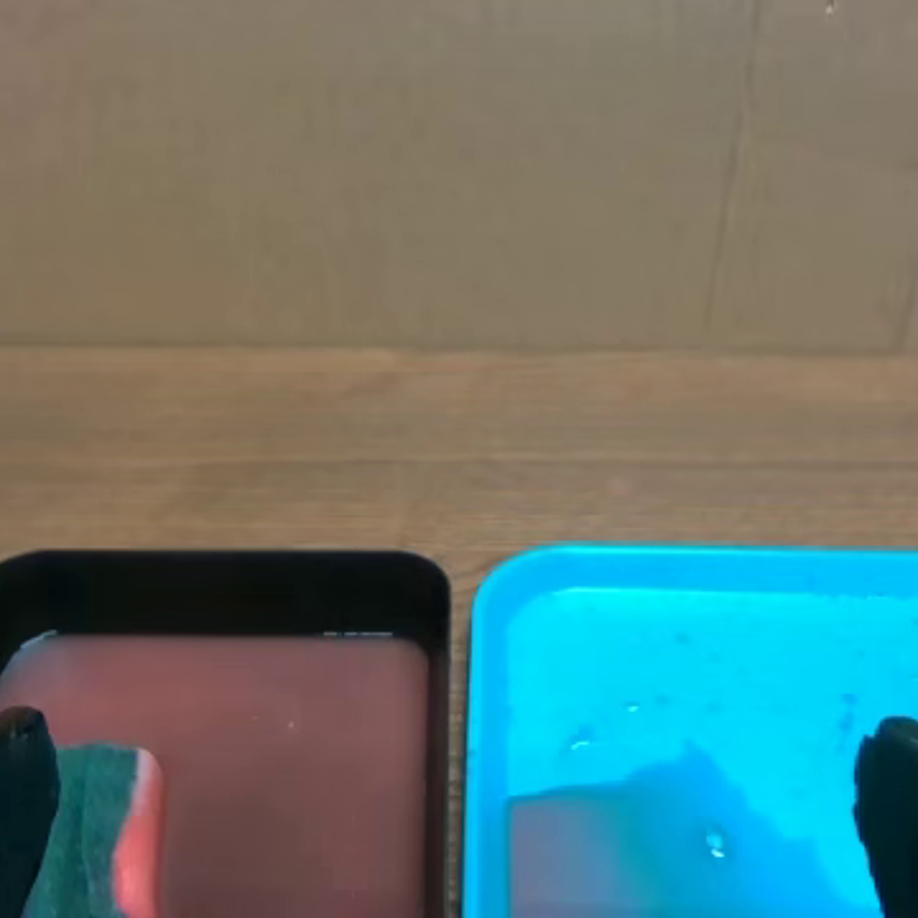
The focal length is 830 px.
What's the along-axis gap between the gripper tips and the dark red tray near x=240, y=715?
approximately 16.3 centimetres
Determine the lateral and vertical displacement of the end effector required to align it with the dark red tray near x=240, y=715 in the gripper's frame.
left: 8.2 centimetres, down: 14.7 centimetres
